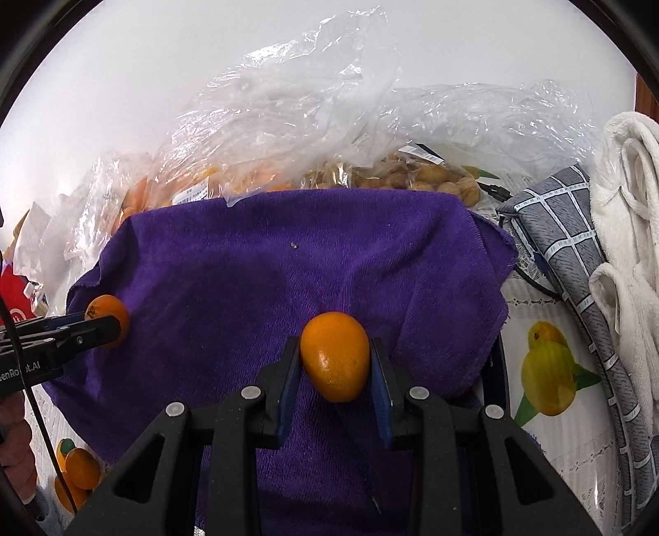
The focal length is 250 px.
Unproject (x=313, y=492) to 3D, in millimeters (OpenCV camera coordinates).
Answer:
(-10, 98, 87)

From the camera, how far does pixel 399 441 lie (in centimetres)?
6.4

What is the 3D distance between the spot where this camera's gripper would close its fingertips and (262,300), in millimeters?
60

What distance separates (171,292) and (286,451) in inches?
5.81

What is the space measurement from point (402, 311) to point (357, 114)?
0.517 feet

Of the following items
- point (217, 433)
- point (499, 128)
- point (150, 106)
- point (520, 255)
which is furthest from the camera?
point (150, 106)

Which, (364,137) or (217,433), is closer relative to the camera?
(217,433)

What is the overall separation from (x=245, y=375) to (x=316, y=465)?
62 millimetres

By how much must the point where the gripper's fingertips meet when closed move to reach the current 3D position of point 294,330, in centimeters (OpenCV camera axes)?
(-2.4, -0.8, 1.2)

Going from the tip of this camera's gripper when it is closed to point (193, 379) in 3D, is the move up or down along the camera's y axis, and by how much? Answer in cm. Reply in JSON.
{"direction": "down", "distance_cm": 2.3}

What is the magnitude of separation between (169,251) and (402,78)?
0.826 ft

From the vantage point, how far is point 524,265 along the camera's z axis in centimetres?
15.6

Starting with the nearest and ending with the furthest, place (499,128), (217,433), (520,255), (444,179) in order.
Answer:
(217,433)
(499,128)
(520,255)
(444,179)

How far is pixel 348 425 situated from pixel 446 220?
132 millimetres

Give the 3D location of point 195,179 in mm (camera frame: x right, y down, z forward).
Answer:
(-141, -101, 214)

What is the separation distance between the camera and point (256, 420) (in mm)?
69

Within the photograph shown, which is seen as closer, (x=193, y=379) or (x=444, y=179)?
(x=193, y=379)

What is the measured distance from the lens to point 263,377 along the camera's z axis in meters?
0.086

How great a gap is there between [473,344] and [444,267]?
0.053m

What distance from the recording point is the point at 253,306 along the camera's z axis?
6.15 inches

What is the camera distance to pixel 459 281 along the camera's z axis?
0.415ft

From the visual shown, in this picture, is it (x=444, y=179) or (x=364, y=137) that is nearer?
(x=364, y=137)

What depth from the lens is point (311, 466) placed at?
3.74 inches

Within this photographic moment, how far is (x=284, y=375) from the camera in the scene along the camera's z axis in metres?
0.087

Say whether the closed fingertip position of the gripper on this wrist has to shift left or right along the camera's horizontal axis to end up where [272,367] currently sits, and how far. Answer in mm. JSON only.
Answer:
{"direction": "left", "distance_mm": 25}

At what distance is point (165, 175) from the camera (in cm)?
20.8

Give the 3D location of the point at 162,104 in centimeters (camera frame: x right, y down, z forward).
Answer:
(-22.4, -22.8, 21.0)
